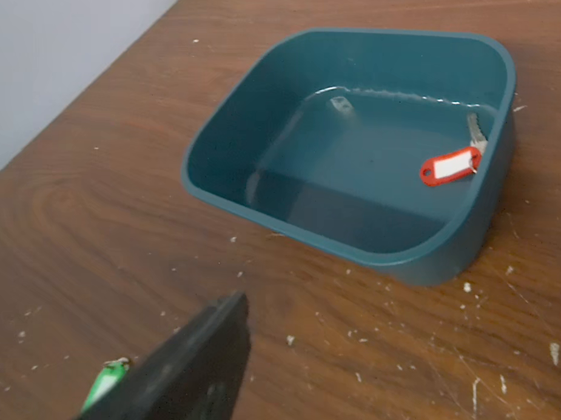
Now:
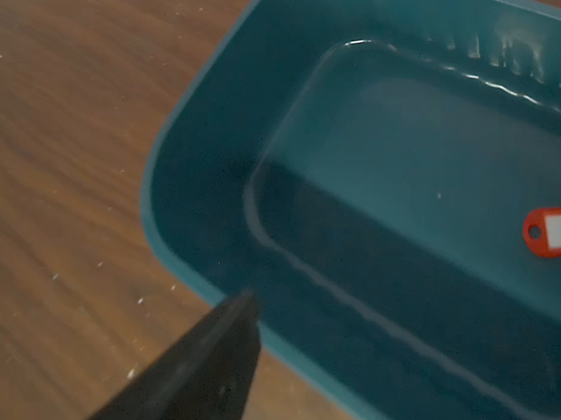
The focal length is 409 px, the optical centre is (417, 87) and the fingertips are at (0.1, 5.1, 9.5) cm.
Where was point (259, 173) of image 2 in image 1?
[256, 176]
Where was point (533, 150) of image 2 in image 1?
[432, 128]
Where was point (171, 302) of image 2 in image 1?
[195, 265]
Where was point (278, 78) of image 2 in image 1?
[270, 114]
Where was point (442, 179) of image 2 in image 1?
[375, 157]
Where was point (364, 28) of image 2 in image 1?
[329, 79]
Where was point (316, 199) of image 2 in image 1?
[292, 185]
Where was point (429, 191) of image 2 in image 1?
[366, 166]
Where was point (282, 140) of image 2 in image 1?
[273, 156]
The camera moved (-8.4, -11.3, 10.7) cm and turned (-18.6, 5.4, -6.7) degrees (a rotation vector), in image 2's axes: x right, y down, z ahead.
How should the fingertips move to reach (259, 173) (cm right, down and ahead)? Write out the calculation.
In image 1: (256, 176)
Lens distortion: small
Corrected for the turn = (256, 176) rotated by (18.6, -5.4, 6.7) degrees = (210, 20)
Parallax in y = 20 - 173 = -153 px
Pixels from centre = 20 - 87 = -67 px
Depth = (focal length * move down - pixels from centre * move ahead) / parallax = (409 * (-11.3) - (-67) * 10.7) / (-153) = (-4621.7 - (-716.9)) / (-153) = -3904.8 / (-153) = 25.5 cm
Right of the camera ~ -9.9 cm
Down from the camera ~ 5.0 cm
From the fingertips = (right, down, depth) - fingertips = (-9.9, 5.0, 25.5) - (0.1, 5.1, 9.5) = (-10.0, -0.1, 16.0) cm
Between the fingers? no
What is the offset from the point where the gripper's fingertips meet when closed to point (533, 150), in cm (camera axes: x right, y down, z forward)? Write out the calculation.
In image 1: (432, 128)
Lens distortion: small
Corrected for the turn = (432, 128) rotated by (18.6, -5.4, 6.7) degrees = (396, -7)
Parallax in y = -7 - 150 = -157 px
Pixels from centre = -7 - 87 = -94 px
Depth = (focal length * move down - pixels from centre * move ahead) / parallax = (409 * (-11.3) - (-94) * 10.7) / (-157) = (-4621.7 - (-1005.8)) / (-157) = -3615.9 / (-157) = 23.0 cm
Right of the camera ~ 6.5 cm
Down from the camera ~ 3.3 cm
From the fingertips = (right, down, depth) - fingertips = (6.5, 3.3, 23.0) - (0.1, 5.1, 9.5) = (6.4, -1.8, 13.5) cm
Between the fingers? no
